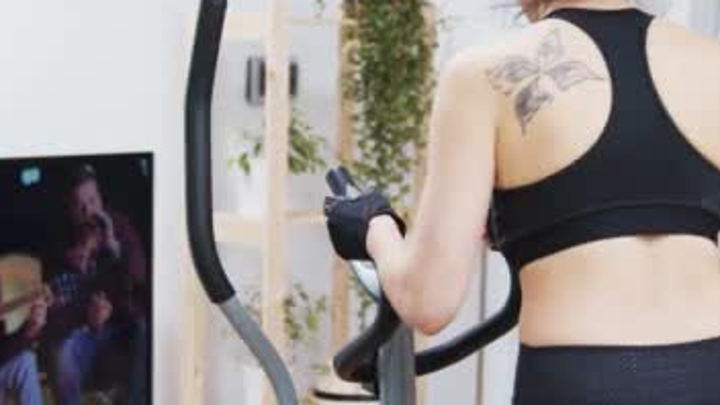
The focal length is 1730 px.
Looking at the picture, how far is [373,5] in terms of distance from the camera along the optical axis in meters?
4.13

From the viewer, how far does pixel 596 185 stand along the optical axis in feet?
6.14

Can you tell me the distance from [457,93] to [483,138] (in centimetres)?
6

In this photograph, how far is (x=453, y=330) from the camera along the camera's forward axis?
4.88 metres

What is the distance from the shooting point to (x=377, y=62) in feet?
13.6

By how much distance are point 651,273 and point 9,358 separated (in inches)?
70.4

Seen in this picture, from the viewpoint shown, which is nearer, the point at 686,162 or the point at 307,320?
the point at 686,162

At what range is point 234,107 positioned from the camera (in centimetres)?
421

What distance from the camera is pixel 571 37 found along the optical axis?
1.93 m

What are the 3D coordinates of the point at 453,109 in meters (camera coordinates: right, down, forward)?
(0.10, -0.10, 1.90)

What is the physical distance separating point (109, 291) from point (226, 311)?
1356mm

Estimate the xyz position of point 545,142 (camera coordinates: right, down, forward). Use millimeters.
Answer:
(200, -65, 1884)

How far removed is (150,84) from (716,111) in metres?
2.23

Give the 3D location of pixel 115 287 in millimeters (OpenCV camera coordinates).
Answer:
(-503, 175, 3558)

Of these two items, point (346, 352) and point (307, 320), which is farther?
point (307, 320)

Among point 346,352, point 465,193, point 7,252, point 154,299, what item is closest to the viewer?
point 465,193

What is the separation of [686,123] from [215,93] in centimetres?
236

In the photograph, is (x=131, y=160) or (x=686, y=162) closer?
(x=686, y=162)

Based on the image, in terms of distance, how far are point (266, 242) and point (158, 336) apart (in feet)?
1.25

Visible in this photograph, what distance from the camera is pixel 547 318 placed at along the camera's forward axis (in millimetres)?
1914

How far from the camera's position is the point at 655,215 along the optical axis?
190 cm

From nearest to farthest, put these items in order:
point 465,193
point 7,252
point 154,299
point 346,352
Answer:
point 465,193
point 346,352
point 7,252
point 154,299

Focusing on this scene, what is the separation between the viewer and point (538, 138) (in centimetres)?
189
